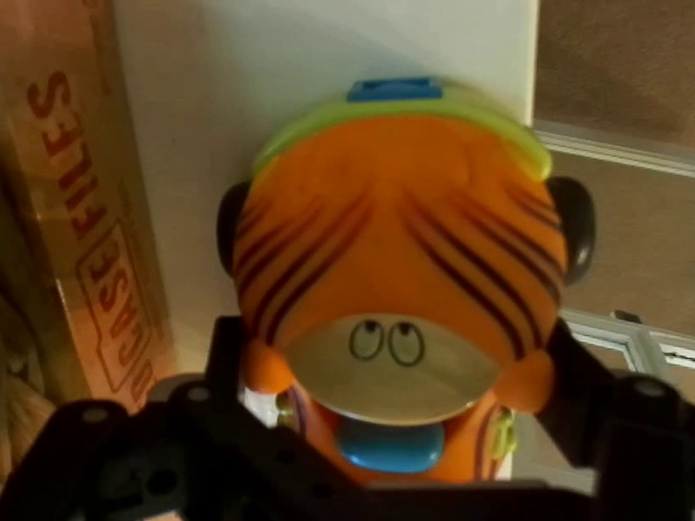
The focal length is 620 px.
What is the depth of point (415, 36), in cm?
15.4
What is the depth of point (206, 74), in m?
0.17
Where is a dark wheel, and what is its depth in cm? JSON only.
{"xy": [573, 198], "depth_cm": 15.5}
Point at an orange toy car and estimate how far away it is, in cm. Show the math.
Location: (406, 237)
Edge pixels: (253, 172), (552, 381)
Size in pixels = √((552 - 253)² + (381 - 172)²) = 365 px
True size ≈ 8.3 cm
Depth = focal length · true size / size in pixels = 620 · 8.3 / 365 = 14.1 cm
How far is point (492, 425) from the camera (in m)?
0.16
